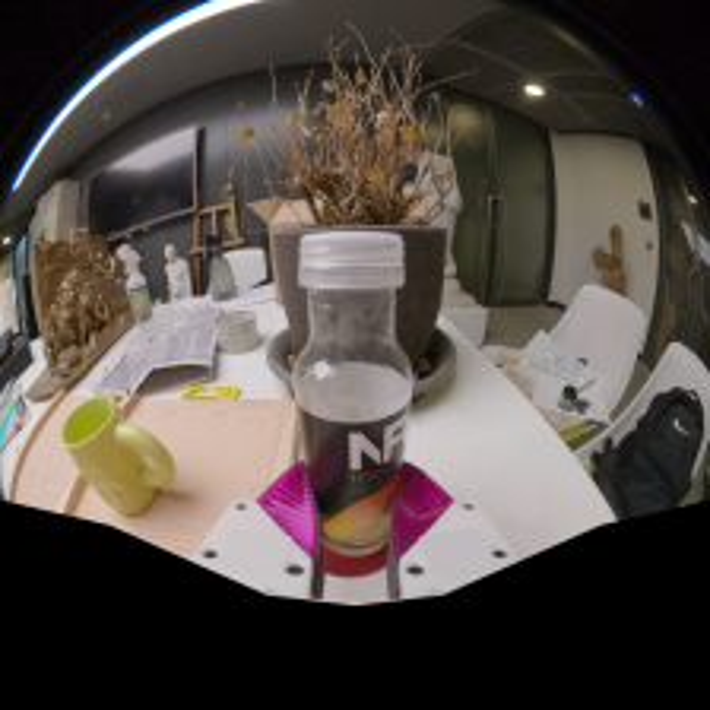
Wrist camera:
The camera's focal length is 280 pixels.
**How much extra distance from the camera does the point at (537,160) have compared with the point at (356,394)?**
Roughly 2.17 m

**Compute the depth of the point at (172,255) in camera coordinates.**
Roughly 1.82 m

**Assess if the point at (388,407) is at a larger distance from the camera than the point at (483,160). Reply YES or NO.**
NO

**Seen from the camera, which is farther off, the point at (248,191) or the point at (505,251)?**
The point at (505,251)

